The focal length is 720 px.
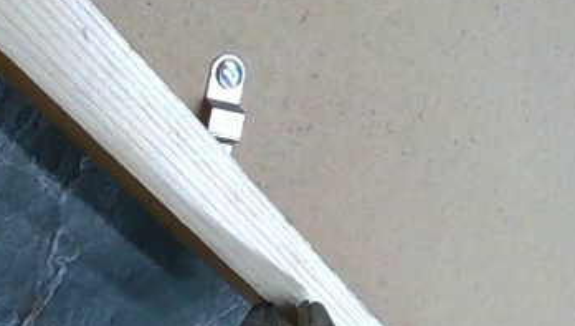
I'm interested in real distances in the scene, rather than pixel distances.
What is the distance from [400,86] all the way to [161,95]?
0.066m

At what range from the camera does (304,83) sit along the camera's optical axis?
149 mm

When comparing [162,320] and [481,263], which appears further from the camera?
[481,263]

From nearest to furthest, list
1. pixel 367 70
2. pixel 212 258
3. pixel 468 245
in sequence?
pixel 212 258 → pixel 367 70 → pixel 468 245

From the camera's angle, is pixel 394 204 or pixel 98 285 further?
pixel 394 204

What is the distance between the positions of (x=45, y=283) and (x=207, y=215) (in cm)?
3.4

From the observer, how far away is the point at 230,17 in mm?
135

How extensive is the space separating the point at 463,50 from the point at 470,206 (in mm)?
41

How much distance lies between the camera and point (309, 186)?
155mm

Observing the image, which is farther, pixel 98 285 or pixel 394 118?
pixel 394 118

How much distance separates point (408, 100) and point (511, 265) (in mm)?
71

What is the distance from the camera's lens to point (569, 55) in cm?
20.2

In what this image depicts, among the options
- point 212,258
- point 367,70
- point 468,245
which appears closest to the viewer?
point 212,258

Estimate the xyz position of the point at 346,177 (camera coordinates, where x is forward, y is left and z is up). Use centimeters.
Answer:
(16.1, -1.3, -0.4)

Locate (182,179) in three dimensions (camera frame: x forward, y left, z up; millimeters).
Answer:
(125, 18, -3)

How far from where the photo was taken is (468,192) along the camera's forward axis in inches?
7.41

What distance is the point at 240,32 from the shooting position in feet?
0.450

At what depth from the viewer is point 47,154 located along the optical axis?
12.9 cm

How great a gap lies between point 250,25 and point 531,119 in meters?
0.097

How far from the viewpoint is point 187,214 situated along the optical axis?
0.417 ft

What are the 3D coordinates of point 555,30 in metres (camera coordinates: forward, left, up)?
(0.196, -0.073, 0.035)

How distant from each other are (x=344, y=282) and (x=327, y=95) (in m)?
0.045

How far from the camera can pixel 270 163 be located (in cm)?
14.7
